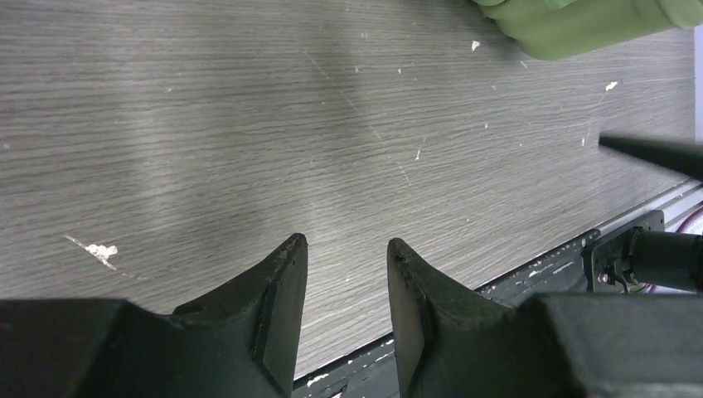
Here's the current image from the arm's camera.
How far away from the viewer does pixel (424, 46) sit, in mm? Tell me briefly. 251 mm.
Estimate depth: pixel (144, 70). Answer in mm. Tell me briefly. Roughly 161 mm from the viewpoint.
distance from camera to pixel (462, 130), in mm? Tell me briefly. Depth: 274 mm.
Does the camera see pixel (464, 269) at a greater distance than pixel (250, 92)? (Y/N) Y.
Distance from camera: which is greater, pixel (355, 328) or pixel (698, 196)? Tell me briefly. Pixel (698, 196).
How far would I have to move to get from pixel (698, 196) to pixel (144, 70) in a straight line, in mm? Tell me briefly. About 785 mm, straight-line.
